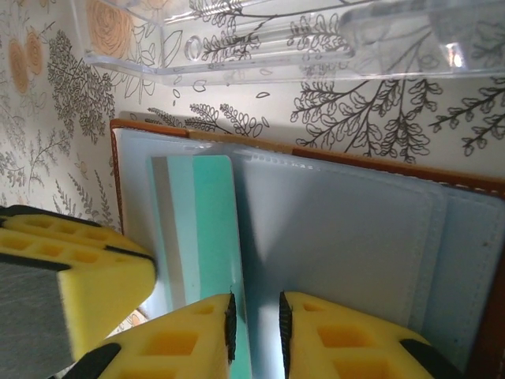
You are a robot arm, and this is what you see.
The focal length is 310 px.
- How far forward of the tool tip is the teal credit card at (x=195, y=229), along the tool axis, in cm? Leave out the unit.
= 2.4
- How far must the arm move sideways so the gripper is aligned with the teal credit card at (x=195, y=229), in cm? Leave out the unit. Positive means right.
= -2.2
